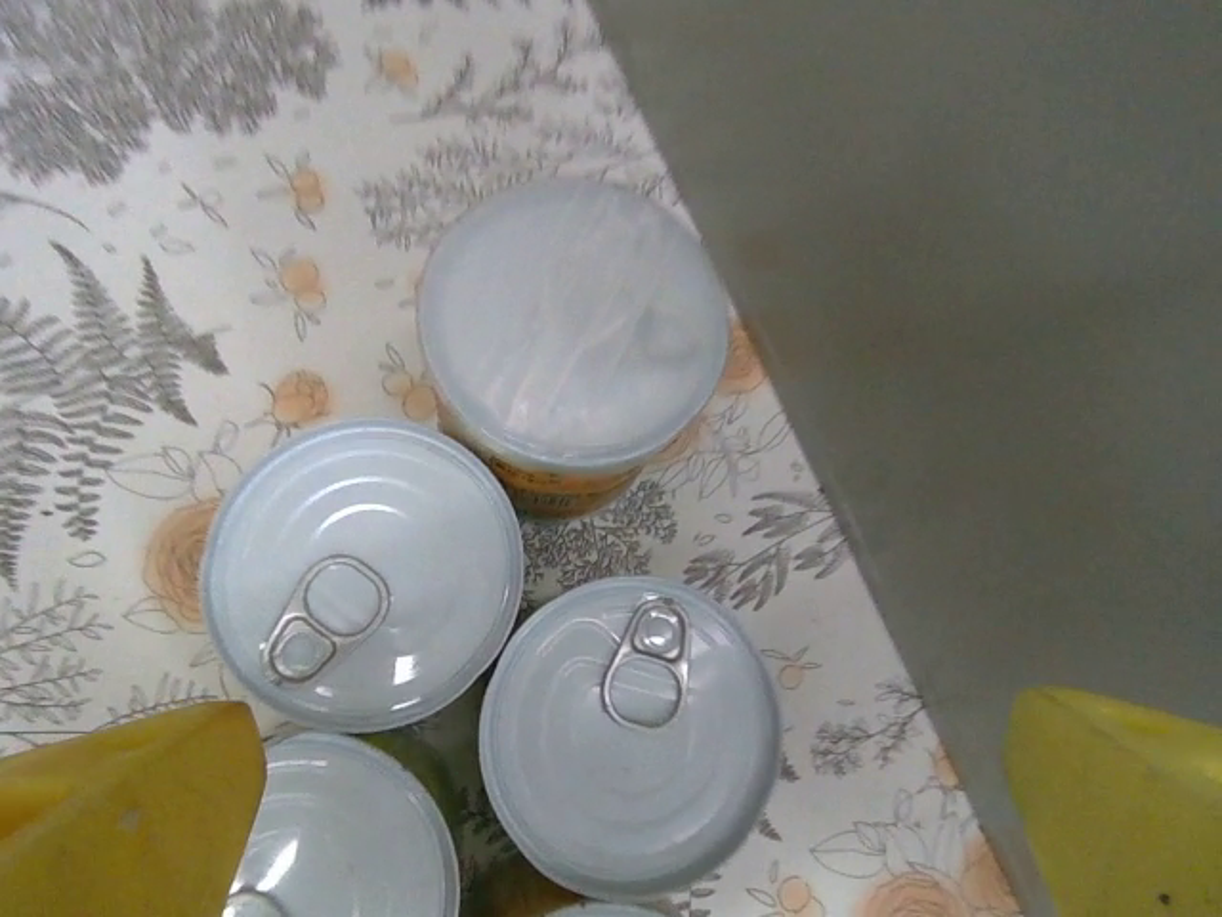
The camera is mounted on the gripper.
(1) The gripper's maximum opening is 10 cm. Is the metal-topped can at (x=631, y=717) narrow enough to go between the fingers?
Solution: yes
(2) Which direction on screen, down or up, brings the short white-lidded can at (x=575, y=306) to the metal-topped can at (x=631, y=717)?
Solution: down
